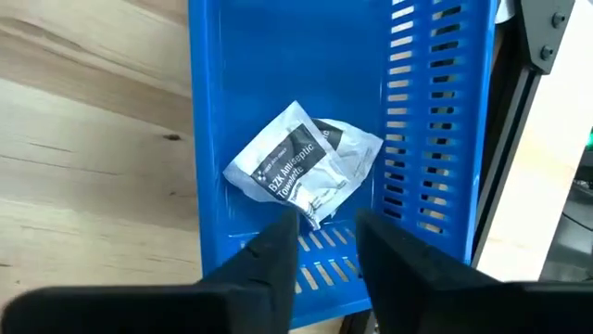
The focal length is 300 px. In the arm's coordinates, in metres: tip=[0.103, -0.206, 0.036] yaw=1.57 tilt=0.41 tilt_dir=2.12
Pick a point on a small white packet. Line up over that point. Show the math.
Small white packet: at (289, 171)
Where the gripper would land: (300, 197)
Error right in the image ≈ -0.005 m
Error up in the image ≈ 0.013 m
Image right, in the arm's axes = (cos(yaw), sin(yaw)) = (cos(1.57), sin(1.57)) = (0.001, 1.000)
Image up, in the arm's axes = (-sin(yaw), cos(yaw)) = (-1.000, 0.001)
Move = error right × image right + error up × image up = -0.005 × (0.001, 1.000) + 0.013 × (-1.000, 0.001) = (-0.013, -0.005) m
New position = tip + move = (0.103, -0.206) + (-0.013, -0.005) = (0.090, -0.211) m
Length of the move = √((-0.013)² + (-0.005)²) = 0.014 m
Lined up before moving (within 0.02 m)? 0.014 < 0.02, so yes
